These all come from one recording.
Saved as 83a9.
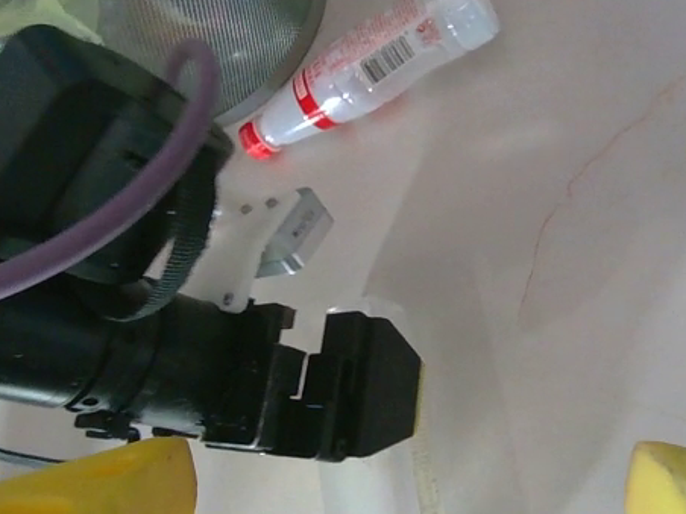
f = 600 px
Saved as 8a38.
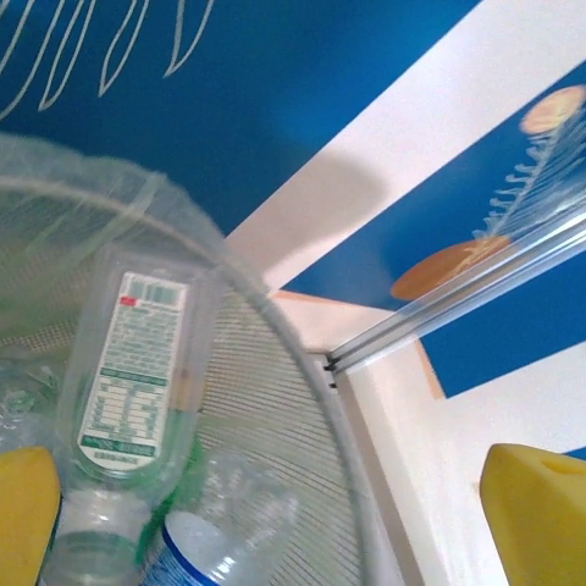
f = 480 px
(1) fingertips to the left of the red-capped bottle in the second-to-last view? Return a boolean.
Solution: False
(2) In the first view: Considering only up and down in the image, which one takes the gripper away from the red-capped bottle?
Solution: Down.
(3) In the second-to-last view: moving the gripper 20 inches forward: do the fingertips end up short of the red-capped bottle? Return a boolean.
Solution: False
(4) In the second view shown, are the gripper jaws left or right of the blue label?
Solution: Right.
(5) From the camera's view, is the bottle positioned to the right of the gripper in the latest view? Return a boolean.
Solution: False
